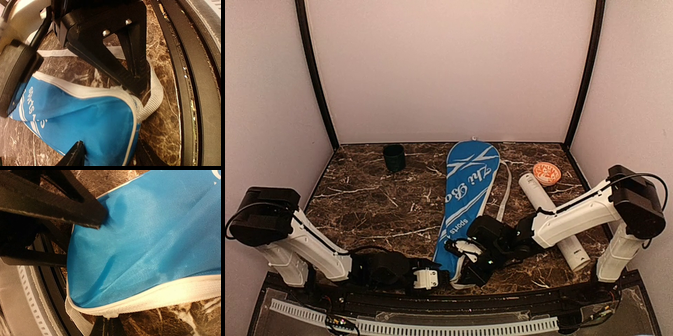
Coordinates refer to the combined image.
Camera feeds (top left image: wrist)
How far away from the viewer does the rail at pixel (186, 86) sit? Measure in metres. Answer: 0.095 metres.
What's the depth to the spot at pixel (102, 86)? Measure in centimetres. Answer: 14.5 centimetres.
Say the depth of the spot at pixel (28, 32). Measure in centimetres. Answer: 7.0 centimetres.
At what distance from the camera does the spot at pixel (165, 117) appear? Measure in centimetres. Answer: 9.5 centimetres.
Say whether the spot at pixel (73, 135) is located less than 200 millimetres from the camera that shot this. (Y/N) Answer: Y.
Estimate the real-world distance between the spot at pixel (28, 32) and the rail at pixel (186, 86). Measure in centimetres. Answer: 14.3 centimetres.
